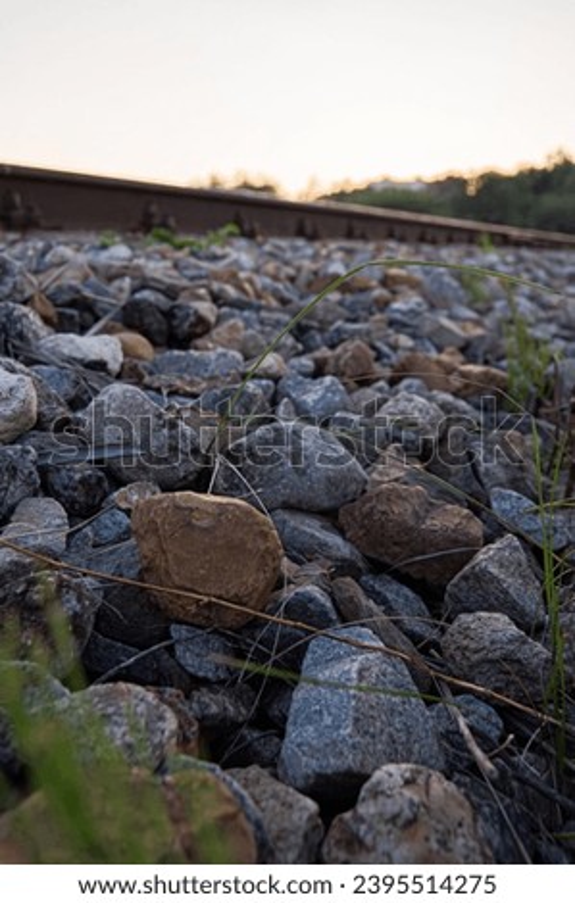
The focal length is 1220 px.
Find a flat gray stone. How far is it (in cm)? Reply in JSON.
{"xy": [406, 823], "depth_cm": 44.1}
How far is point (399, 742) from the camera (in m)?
0.490
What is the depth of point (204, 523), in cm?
53.8
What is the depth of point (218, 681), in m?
0.527
